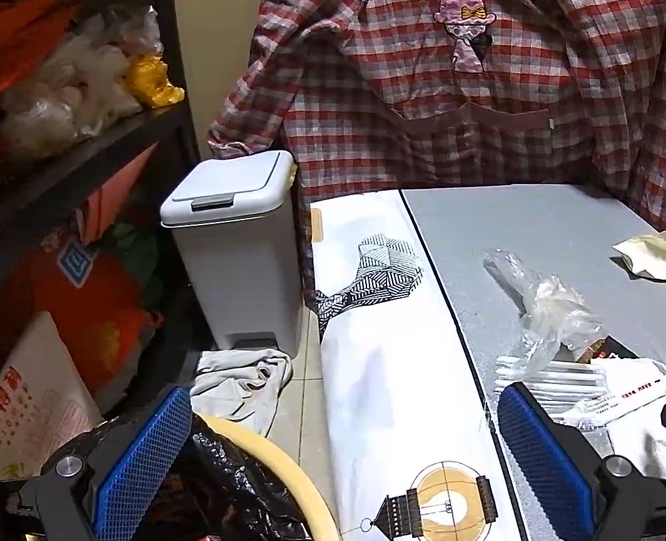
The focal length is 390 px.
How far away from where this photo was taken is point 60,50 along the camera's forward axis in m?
0.402

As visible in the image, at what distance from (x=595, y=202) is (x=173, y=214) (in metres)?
0.654

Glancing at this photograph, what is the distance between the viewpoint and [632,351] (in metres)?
0.268

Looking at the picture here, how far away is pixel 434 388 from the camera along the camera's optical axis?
0.898 ft

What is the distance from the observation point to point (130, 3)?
1.720ft

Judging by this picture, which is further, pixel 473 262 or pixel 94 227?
pixel 94 227

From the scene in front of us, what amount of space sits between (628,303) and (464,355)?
20.9cm

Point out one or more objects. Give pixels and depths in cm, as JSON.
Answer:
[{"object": "white pedal bin", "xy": [233, 251], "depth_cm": 56.8}, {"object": "black shelf rack", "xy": [52, 182], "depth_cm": 31.7}, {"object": "white printed cloth", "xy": [396, 370], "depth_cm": 29.4}, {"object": "plaid shirt", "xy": [471, 57], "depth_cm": 55.1}]

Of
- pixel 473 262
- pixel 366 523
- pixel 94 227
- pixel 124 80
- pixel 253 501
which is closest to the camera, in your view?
pixel 366 523

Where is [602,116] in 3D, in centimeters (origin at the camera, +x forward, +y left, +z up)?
(43.1, -39.4, 23.1)

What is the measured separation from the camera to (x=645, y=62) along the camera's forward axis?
0.346 m

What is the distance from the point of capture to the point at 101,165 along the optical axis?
0.392m

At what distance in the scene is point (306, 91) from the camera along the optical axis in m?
0.636

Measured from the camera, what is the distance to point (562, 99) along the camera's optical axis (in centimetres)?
47.4

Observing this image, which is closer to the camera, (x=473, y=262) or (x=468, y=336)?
(x=468, y=336)

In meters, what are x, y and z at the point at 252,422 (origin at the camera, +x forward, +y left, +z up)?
(0.594, 0.134, -0.251)

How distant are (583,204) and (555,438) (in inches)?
22.32

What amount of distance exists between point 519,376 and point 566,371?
4.2 centimetres
